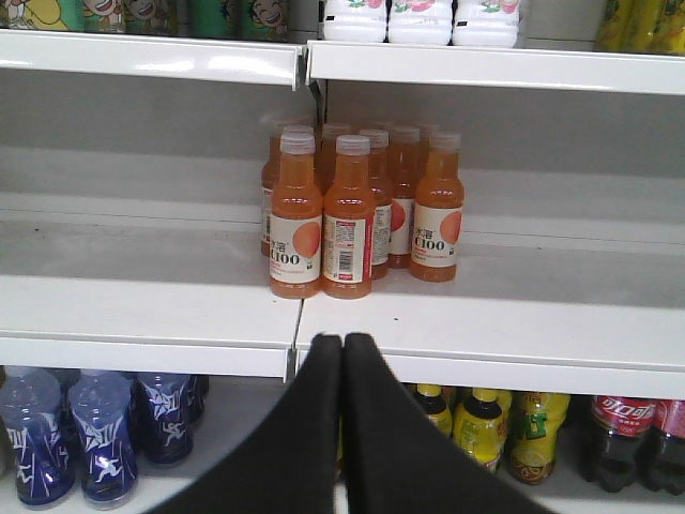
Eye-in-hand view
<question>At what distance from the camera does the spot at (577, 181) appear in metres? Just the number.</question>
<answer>0.823</answer>
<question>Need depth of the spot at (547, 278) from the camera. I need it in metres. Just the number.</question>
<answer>0.739</answer>
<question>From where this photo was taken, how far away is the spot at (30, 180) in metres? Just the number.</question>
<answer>0.846</answer>
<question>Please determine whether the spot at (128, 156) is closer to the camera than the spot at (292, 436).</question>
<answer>No.</answer>
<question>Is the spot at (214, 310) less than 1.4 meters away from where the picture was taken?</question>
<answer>Yes.</answer>
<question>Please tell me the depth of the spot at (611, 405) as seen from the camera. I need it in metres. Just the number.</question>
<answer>0.725</answer>
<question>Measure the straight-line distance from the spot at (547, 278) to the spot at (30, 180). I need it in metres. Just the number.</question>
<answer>0.797</answer>
